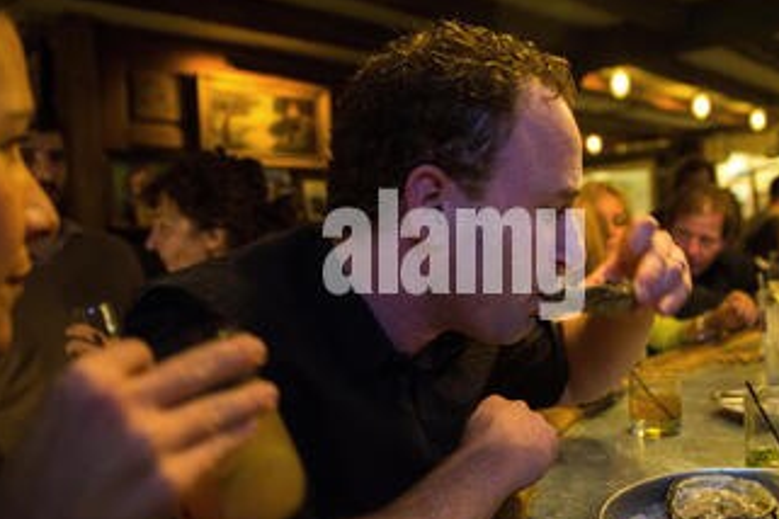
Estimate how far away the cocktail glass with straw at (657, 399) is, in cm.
146.8
